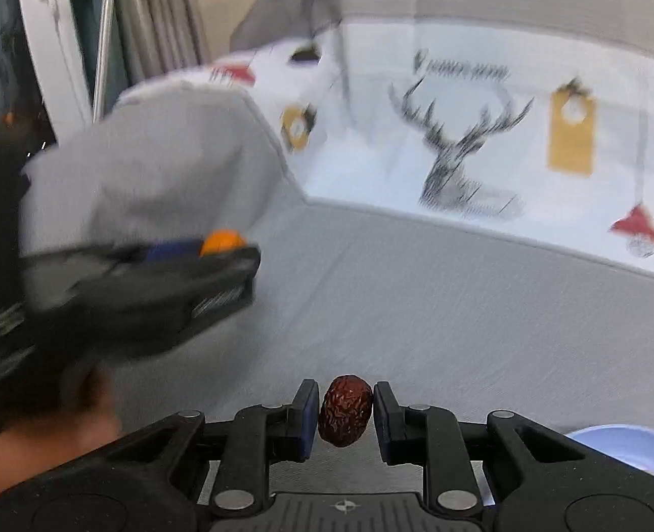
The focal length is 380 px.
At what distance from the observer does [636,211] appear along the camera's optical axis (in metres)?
0.343

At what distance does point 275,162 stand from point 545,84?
1.183ft

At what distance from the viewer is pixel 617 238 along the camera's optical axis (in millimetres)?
339

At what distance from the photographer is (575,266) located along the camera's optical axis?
12.92 inches

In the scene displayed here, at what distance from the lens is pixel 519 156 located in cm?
42.0

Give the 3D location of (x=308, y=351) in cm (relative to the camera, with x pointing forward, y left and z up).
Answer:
(29.5, 1.5, -6.7)

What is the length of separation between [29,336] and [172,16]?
970 mm

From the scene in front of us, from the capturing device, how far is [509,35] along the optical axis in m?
0.395

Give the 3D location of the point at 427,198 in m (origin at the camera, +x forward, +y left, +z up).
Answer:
(0.444, -0.120, 0.083)

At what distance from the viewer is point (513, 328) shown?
284 mm

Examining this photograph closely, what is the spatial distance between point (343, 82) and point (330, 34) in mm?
92

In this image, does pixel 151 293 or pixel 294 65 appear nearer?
pixel 151 293

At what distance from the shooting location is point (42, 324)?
88 millimetres

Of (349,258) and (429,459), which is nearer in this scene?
(429,459)

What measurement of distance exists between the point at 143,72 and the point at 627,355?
0.952 meters

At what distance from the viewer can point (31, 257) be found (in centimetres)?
15.9

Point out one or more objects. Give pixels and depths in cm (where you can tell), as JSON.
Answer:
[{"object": "grey sofa cover", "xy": [477, 327], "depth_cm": 29.1}, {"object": "tangerine", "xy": [222, 239]}, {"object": "wrinkled dark red date", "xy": [345, 416], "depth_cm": 12.3}]

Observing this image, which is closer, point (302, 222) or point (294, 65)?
point (302, 222)
